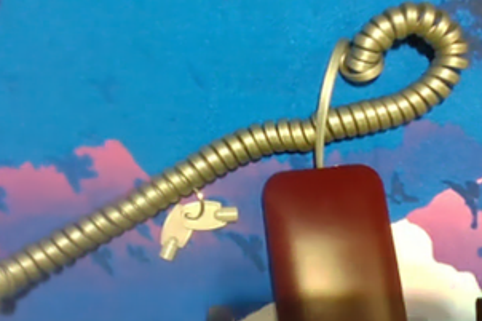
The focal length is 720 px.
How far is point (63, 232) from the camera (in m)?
0.280
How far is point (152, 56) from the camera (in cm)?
29.7
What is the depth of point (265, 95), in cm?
30.0
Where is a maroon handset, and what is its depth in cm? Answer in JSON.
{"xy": [337, 288], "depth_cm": 27.2}
